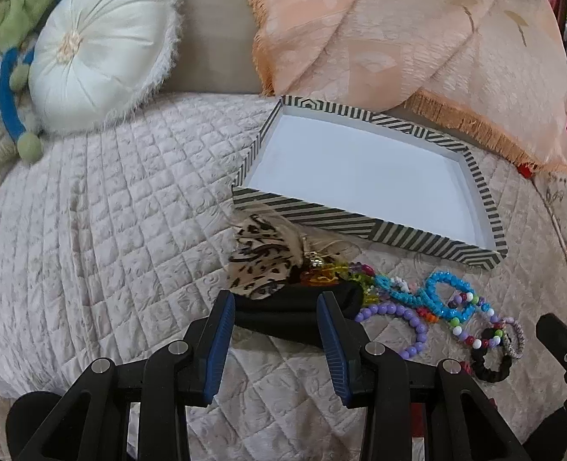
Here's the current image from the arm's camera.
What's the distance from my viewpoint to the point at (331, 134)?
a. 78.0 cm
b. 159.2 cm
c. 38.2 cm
c
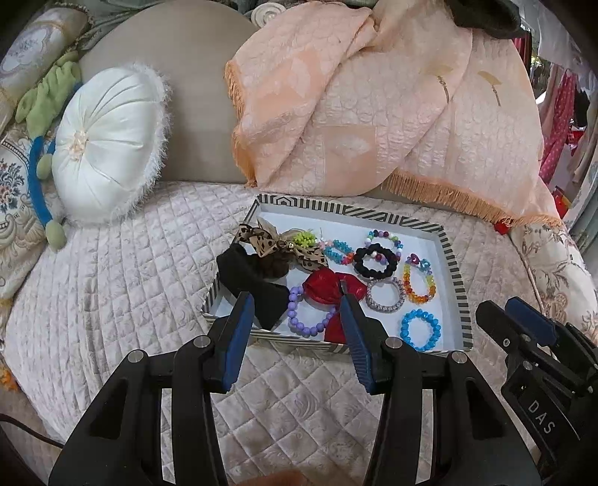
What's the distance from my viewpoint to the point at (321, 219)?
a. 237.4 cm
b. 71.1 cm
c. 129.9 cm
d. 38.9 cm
d
